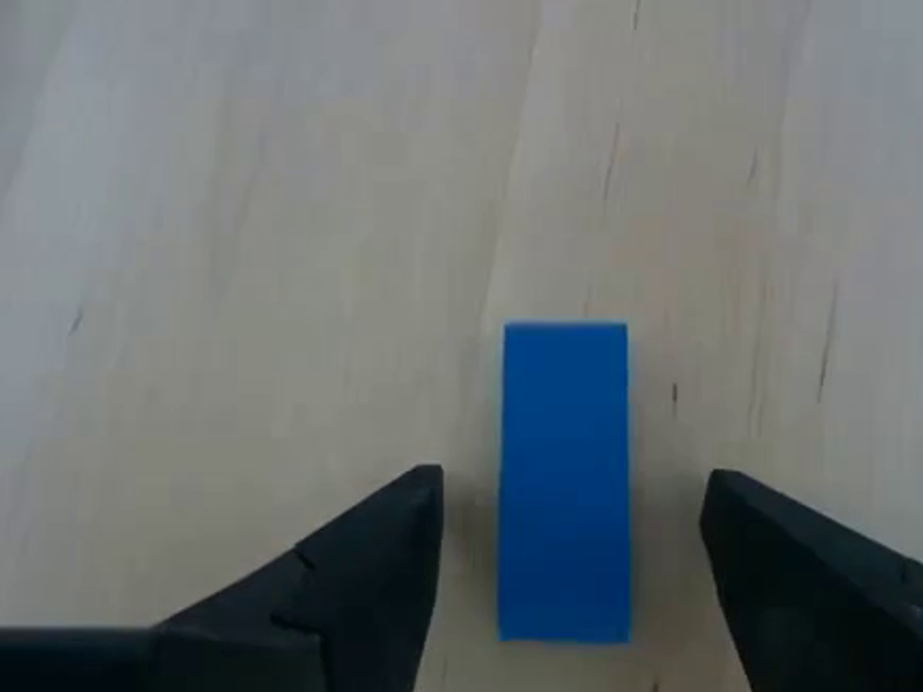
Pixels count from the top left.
Question: Estimate how far from the lens the small blue block is. (in millimetres) A rough figure will do.
Answer: About 104 mm.

Question: I'm curious how wide the small blue block is. (in millimetres) A rough figure will do.
Answer: About 20 mm.

